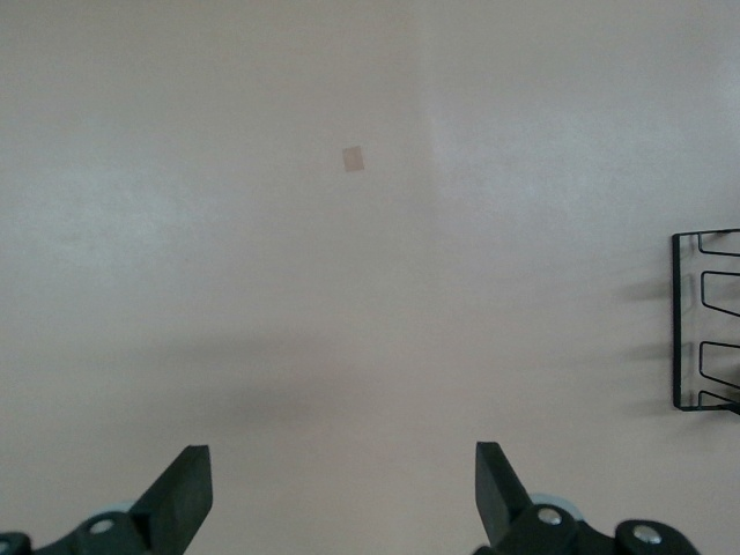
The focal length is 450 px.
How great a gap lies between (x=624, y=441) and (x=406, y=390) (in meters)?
0.292

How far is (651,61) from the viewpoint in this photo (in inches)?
21.27

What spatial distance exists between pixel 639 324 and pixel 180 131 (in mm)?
635

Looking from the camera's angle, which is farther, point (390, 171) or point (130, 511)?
point (390, 171)

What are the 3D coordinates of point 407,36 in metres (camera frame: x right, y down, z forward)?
(0.042, -0.303, 0.549)

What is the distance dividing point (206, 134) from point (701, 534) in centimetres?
82.6

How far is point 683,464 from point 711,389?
4.13 inches

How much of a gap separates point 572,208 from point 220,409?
527 mm

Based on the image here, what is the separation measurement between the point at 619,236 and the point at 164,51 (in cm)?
61.8

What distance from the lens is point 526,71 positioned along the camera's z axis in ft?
1.793

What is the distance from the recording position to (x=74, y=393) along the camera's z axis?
60.4cm

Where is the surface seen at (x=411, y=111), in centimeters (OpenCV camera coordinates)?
(4.7, -21.3, 55.6)

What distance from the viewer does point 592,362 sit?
0.573 m

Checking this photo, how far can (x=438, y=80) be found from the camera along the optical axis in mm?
552

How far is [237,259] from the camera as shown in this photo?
58.0 cm

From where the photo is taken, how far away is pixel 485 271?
56.9 centimetres

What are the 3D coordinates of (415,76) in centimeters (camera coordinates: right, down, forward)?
(5.2, -25.5, 55.2)

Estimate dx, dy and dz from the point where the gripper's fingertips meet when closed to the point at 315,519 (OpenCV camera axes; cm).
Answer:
(-6.9, 26.0, 44.0)

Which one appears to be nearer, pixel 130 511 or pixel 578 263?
pixel 130 511

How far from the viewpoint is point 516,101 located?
21.66 inches

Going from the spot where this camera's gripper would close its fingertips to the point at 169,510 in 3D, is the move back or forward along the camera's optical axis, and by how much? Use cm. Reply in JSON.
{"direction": "back", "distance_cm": 4.5}

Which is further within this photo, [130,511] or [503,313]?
[503,313]

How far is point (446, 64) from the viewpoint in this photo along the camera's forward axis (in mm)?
550

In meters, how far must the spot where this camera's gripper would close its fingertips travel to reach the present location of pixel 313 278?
0.425

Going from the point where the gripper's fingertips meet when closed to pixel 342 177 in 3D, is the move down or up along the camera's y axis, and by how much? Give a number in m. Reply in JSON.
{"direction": "up", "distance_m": 0.195}
